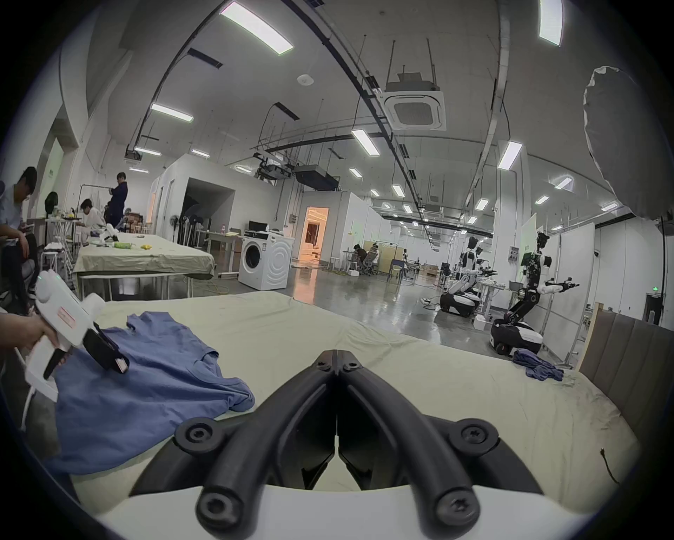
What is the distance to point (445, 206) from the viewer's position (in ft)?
23.563

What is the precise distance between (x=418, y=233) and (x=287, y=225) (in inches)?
208.61

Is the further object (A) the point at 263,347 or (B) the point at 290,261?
(B) the point at 290,261

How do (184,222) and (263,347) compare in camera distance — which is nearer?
(263,347)

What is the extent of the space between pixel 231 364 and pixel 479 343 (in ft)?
9.156

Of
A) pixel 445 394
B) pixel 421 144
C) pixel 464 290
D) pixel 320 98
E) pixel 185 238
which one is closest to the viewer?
pixel 445 394

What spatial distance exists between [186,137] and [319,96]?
635.2 centimetres

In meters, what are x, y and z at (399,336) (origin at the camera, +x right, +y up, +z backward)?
(0.292, -0.309, -0.875)

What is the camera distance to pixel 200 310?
0.689 metres

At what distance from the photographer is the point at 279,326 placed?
2.484ft

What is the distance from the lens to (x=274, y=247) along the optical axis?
110.92 inches

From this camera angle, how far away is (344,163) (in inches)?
302.91

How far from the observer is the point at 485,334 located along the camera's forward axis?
2.438 metres

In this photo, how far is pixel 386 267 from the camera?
718.2 centimetres

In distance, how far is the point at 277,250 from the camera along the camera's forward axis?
288.4 centimetres

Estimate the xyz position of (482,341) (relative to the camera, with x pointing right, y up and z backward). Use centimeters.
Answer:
(200.7, -97.1, -216.2)

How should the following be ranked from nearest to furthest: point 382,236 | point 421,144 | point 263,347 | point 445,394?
point 445,394, point 263,347, point 421,144, point 382,236

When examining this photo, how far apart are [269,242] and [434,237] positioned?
6.472 meters

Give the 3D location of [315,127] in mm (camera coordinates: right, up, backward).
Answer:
(-781, 5255, -6140)

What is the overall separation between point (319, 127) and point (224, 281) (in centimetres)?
639.0

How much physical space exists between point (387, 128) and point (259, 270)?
4532mm

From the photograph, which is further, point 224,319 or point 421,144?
point 421,144

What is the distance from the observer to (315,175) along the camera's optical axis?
6769 millimetres
